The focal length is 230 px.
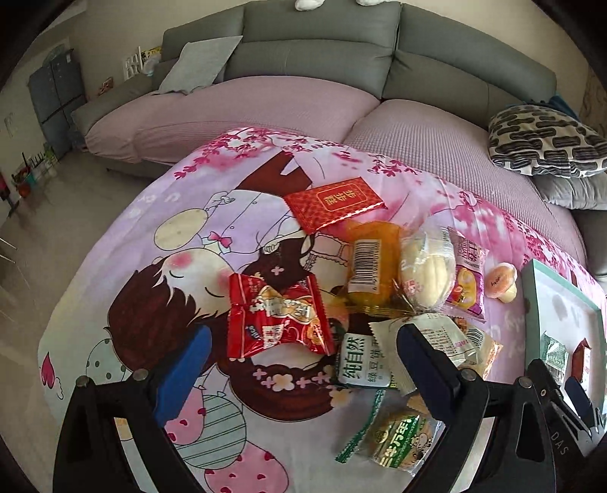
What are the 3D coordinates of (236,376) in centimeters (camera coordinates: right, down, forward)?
(-5.5, 9.5, 17.1)

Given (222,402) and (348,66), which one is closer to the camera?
(222,402)

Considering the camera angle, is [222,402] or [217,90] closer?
[222,402]

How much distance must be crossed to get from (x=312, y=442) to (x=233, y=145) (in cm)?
41.9

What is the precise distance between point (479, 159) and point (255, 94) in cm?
67.0

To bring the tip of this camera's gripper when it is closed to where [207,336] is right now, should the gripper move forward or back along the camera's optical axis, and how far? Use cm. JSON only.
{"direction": "back", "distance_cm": 2.8}

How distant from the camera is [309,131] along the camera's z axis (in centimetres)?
45.0

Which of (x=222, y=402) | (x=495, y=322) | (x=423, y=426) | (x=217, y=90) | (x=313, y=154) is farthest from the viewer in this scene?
(x=217, y=90)

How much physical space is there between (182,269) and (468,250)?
303 millimetres

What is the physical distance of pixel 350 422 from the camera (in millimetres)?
150

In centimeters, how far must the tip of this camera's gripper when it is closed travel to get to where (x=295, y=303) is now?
4.0

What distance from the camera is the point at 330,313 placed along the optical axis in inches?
8.06

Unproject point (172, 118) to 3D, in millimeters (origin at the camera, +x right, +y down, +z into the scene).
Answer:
(-431, -472, 573)

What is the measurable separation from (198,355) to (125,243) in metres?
0.24

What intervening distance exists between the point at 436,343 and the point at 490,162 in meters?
0.50

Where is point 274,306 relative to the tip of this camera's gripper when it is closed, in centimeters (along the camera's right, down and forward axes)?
(-2.0, -0.2, 3.8)

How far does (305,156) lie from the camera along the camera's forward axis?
0.34m

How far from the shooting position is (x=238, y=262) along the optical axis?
229 millimetres

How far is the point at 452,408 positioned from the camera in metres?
0.06

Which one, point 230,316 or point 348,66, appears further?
point 348,66

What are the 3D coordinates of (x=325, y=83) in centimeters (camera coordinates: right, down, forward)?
(8.7, -67.0, 68.7)

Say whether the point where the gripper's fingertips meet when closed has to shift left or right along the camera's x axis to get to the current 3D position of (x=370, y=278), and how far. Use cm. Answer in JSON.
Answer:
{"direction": "right", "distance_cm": 5.4}

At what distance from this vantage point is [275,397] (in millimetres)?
163

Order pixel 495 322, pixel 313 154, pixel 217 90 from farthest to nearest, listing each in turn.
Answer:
pixel 217 90 → pixel 313 154 → pixel 495 322

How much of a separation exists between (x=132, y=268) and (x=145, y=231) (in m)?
0.05

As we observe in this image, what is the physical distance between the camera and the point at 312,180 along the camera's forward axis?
0.977ft

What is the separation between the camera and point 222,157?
1.083ft
